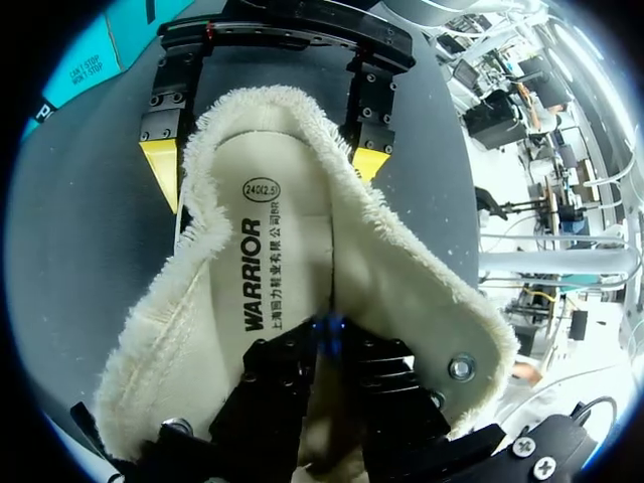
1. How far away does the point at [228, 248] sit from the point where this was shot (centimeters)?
8.2 centimeters
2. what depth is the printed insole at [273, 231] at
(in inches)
3.6 inches
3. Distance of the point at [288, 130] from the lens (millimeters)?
88 millimeters
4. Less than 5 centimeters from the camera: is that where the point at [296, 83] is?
No
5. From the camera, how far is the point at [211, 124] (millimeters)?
60 millimeters
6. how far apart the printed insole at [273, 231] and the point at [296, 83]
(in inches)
4.6 inches
